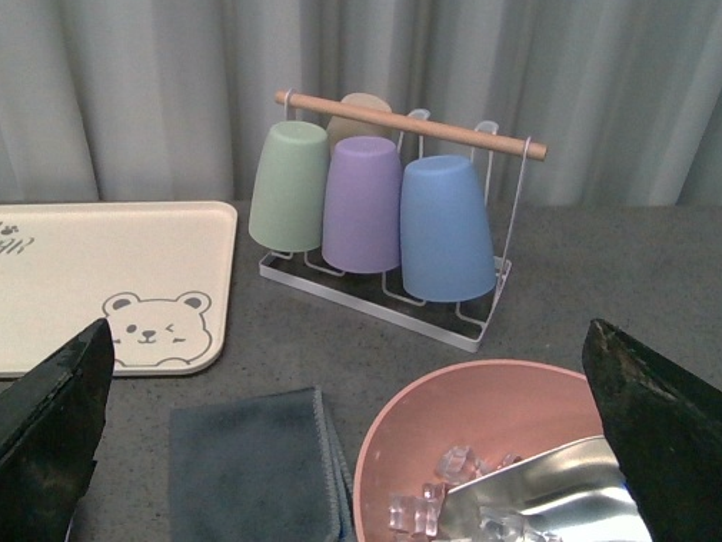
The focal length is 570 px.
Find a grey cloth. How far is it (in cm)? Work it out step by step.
Location: (258, 464)
Edges: (170, 472), (344, 463)
Size in the image = √((344 − 170)² + (472 − 463)²) = 174 px
Physical size ≈ 12.2 cm
Depth = focal length × physical size / size in the image = 570 × 12.2 / 174 = 40.0 cm
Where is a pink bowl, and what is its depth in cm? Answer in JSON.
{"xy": [499, 406], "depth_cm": 36.7}
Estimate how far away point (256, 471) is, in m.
0.395
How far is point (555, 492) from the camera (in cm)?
31.3
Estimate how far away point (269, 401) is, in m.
0.441
